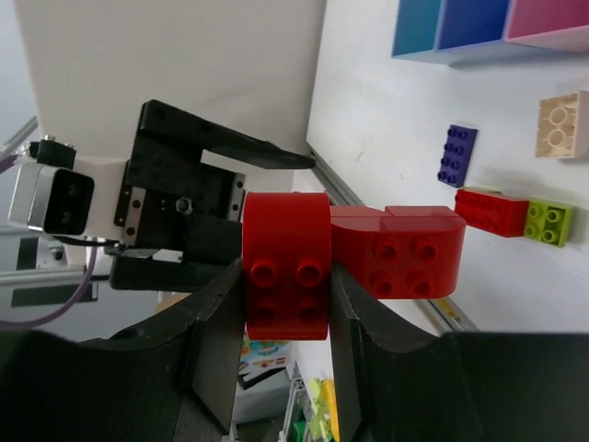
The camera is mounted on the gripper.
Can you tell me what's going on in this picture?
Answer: A gripper with dark fingers holds red toy bricks above a white table with a few other colored bricks and a divided container on it, while another black robot gripper is visible on the left.
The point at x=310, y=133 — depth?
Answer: around 82.4 centimeters
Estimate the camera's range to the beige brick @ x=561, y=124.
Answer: around 26.4 centimeters
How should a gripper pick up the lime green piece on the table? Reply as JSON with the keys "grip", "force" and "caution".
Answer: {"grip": "close the fingers on two opposite flat sides", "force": "gentle but firm", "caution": "avoid knocking the red brick right beside it"}
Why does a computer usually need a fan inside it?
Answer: The fan moves air over the hot parts, such as the processor, so they don't overheat.
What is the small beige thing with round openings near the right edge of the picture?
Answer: It is a beige toy building brick turned so that its hollow underside shows.
